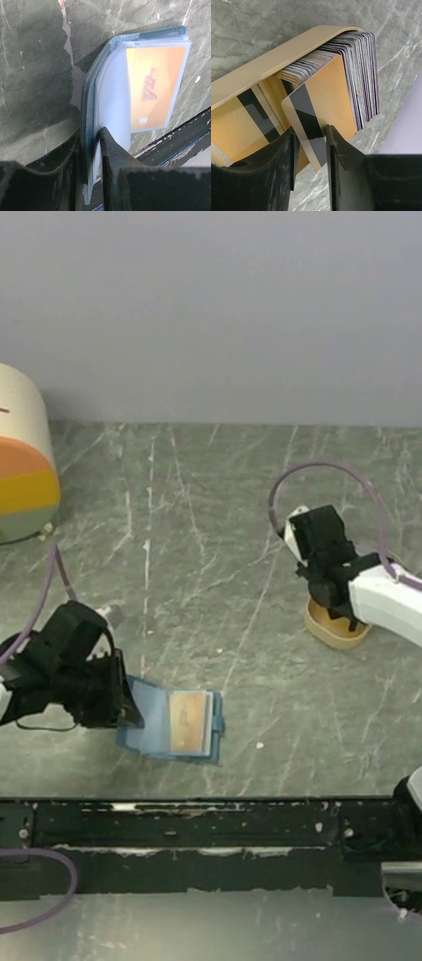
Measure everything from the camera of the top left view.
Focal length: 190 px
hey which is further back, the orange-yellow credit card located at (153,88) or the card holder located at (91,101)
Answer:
orange-yellow credit card
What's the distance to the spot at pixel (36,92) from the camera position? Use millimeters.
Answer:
130
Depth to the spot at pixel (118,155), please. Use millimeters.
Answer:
88
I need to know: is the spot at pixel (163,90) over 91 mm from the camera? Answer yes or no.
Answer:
Yes.
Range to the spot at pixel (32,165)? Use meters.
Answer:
0.076
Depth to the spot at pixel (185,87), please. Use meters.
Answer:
0.244
